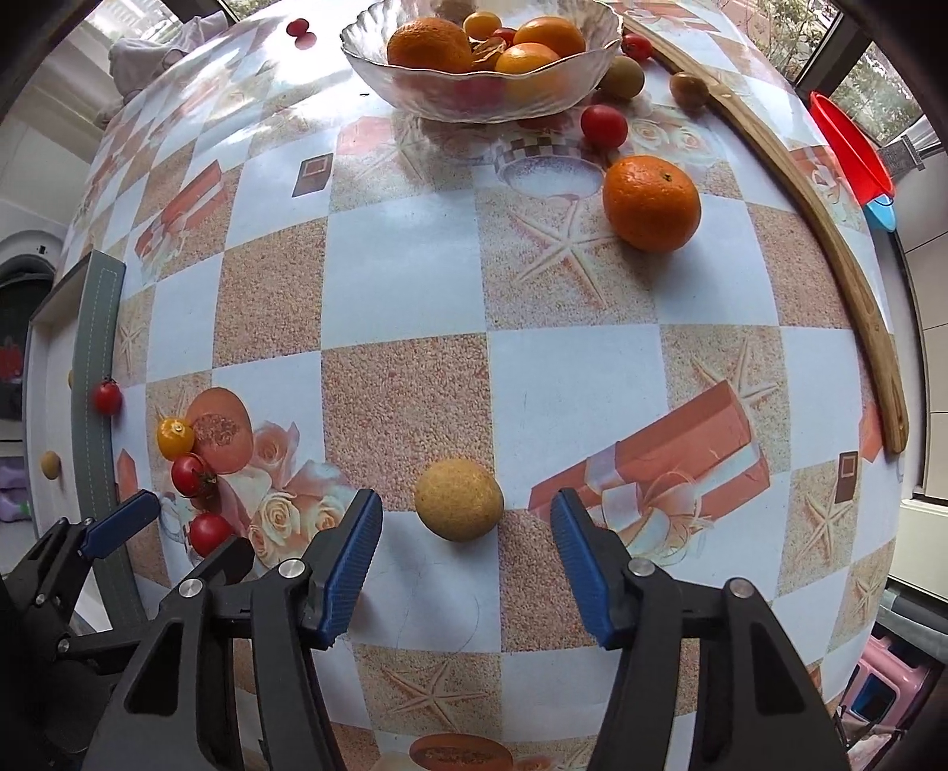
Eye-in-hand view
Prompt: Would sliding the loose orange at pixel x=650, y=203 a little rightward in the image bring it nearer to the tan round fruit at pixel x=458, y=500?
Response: no

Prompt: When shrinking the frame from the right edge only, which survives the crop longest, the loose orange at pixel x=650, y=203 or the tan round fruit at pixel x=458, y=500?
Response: the tan round fruit

